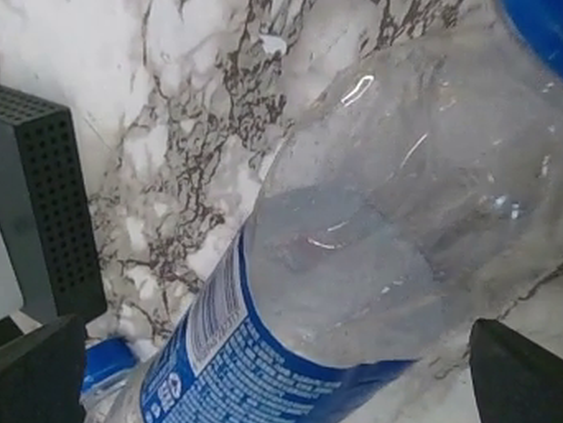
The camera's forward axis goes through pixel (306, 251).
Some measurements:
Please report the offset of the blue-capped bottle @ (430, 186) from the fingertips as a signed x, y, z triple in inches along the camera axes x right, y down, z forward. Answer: 1.1, -1.2, -1.5
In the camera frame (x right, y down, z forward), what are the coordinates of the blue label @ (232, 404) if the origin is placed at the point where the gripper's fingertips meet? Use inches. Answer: -0.5, 0.8, 0.5
